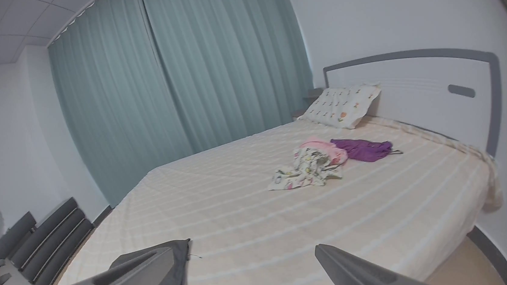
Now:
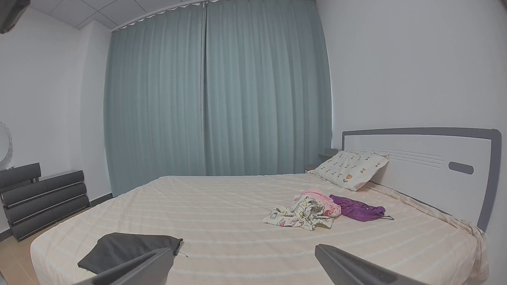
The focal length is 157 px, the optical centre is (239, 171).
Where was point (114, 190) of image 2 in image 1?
[110, 201]
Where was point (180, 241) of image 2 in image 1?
[188, 241]
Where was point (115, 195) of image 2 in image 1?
[112, 208]
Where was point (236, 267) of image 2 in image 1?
[256, 254]
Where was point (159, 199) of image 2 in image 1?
[154, 197]
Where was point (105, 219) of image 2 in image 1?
[108, 242]
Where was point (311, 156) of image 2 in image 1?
[296, 101]
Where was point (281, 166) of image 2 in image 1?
[267, 118]
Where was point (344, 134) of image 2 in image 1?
[326, 70]
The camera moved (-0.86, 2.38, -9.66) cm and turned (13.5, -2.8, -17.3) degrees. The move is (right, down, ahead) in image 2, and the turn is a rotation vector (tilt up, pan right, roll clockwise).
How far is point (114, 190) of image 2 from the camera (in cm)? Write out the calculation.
Match in image 1: (110, 201)
Lens distortion: too large to triangulate
Depth by eye ~ 215.7 cm
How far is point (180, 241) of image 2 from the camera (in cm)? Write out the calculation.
Match in image 1: (188, 241)
Lens distortion: too large to triangulate
Depth by eye ~ 52.3 cm
